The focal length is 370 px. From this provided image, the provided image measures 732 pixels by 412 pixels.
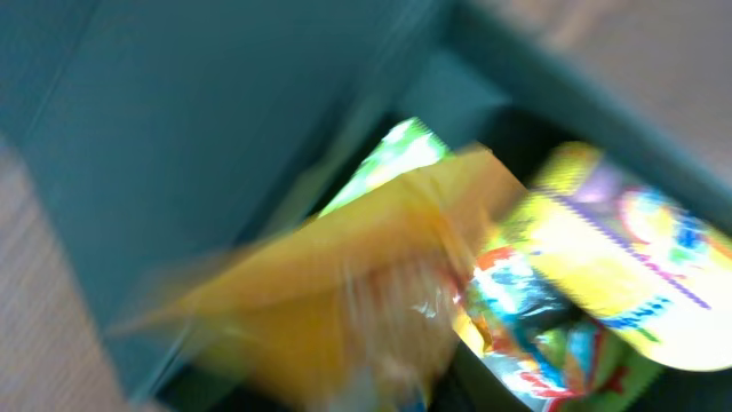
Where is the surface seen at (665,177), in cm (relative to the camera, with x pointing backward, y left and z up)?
(-13.6, -11.0, 1.1)

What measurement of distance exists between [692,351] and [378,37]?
0.630ft

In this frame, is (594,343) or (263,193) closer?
(594,343)

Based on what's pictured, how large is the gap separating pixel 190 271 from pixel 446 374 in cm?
19.8

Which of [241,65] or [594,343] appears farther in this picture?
[241,65]

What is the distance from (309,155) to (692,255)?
17.3cm

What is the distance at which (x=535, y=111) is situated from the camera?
188 mm

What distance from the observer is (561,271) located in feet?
0.484

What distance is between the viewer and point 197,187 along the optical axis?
0.708 feet

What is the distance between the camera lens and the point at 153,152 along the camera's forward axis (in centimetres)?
21.6

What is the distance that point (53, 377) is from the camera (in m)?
0.248

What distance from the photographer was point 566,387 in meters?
0.172

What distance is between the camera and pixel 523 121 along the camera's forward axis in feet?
0.620

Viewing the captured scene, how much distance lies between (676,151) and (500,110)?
0.292 feet

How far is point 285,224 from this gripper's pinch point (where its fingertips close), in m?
0.129

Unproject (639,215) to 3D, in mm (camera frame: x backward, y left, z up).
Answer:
(-137, -101, -3)

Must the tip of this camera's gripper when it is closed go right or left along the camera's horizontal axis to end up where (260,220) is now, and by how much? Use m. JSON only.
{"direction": "left", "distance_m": 0.062}

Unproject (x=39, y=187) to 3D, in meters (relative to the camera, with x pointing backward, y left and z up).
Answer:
(-0.228, 0.205, 0.012)

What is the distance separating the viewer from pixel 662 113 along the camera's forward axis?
0.183 metres

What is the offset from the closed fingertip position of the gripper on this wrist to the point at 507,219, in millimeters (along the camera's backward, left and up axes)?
(-58, -58, 29)

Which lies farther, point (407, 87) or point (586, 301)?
point (407, 87)

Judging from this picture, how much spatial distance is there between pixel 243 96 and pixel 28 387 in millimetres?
250

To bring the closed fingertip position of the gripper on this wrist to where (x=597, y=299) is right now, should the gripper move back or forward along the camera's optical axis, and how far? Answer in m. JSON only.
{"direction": "forward", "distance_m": 0.051}

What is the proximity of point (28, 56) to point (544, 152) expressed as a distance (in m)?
0.298

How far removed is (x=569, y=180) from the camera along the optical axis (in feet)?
0.455

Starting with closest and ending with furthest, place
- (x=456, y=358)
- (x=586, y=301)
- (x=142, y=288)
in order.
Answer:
(x=456, y=358) → (x=586, y=301) → (x=142, y=288)

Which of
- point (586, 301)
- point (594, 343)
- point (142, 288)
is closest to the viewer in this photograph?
point (586, 301)
